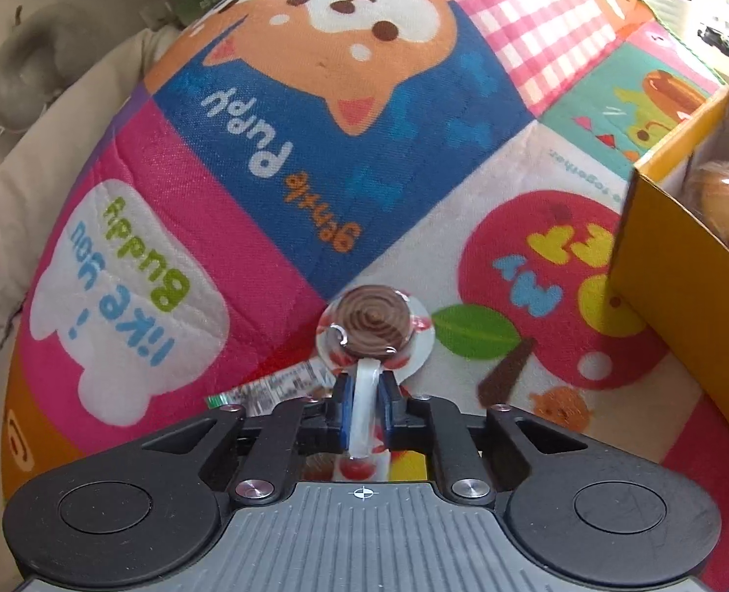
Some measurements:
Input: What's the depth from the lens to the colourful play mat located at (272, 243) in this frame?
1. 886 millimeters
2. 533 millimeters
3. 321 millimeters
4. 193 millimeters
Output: 4
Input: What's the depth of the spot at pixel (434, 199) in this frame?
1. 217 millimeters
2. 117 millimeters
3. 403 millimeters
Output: 1
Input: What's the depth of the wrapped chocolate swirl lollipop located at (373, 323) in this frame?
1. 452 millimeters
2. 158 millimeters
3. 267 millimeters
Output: 2
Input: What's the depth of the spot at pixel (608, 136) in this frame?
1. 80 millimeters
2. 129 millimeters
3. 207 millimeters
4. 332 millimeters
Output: 3
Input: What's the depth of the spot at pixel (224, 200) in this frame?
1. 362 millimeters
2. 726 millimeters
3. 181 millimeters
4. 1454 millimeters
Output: 3
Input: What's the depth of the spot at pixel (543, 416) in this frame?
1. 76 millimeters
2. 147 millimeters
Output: 2
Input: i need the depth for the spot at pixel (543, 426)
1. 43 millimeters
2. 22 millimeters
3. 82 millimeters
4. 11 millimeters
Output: 3
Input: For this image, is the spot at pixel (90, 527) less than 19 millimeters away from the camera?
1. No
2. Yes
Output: 1
